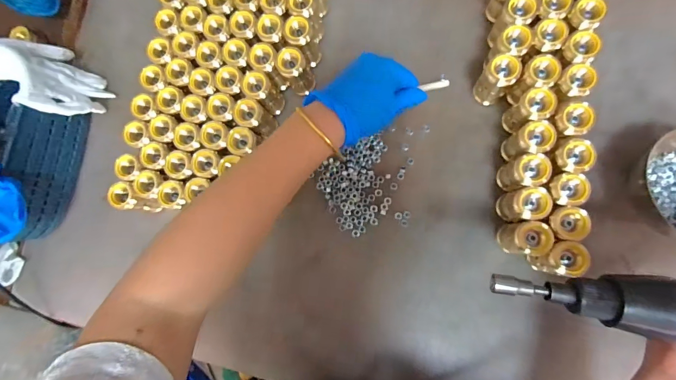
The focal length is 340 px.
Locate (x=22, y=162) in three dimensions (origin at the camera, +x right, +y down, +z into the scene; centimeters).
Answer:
(-35.8, -3.1, 38.9)

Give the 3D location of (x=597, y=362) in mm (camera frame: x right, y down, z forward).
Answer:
(250, 167, 331)

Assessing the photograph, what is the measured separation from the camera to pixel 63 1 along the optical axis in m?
0.475

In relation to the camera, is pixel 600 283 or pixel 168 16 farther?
pixel 168 16

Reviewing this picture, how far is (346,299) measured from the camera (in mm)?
387

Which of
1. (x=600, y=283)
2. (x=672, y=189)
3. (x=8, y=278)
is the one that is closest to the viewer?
(x=600, y=283)

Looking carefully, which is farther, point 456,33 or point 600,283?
point 456,33

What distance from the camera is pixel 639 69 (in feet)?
1.206

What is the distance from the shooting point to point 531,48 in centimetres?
34.4

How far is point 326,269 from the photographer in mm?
393

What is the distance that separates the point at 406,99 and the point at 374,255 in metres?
0.175

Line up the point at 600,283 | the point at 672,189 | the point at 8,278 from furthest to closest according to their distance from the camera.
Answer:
1. the point at 8,278
2. the point at 672,189
3. the point at 600,283

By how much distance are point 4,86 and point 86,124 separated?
12.2 centimetres

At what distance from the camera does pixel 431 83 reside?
365 mm

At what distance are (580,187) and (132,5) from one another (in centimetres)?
58.1

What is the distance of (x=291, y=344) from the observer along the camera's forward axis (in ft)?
1.256

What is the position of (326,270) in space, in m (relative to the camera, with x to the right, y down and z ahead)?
(-0.013, 0.092, 0.392)

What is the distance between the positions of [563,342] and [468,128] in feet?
0.781

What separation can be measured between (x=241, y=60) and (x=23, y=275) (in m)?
0.413

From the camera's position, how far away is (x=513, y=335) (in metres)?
0.355

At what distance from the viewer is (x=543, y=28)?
334mm
